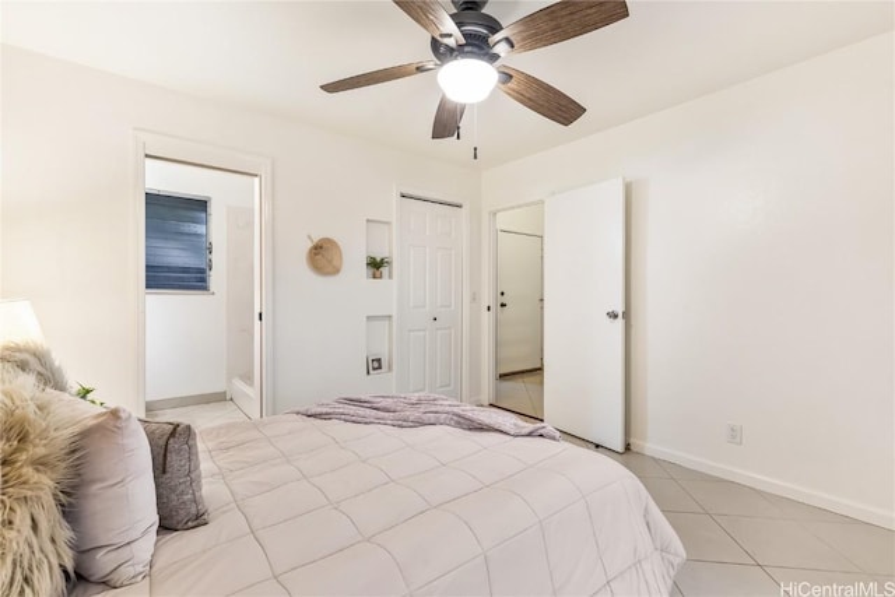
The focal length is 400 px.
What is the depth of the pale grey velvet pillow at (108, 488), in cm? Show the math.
Opposite edges: (117, 409), (133, 583)
Physical span ~ 36.4 cm
Apparent span = sqrt((133 - 117)**2 + (583 - 409)**2) = 175 px
Distance = focal length * physical span / apparent span = 400 * 36.4 / 175 = 83.2 cm
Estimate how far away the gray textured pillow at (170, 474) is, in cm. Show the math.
Opposite edges: (167, 420), (187, 529)
Physical span ~ 28.4 cm
Apparent span = sqrt((187 - 167)**2 + (529 - 420)**2) = 111 px
Distance = focal length * physical span / apparent span = 400 * 28.4 / 111 = 102.3 cm
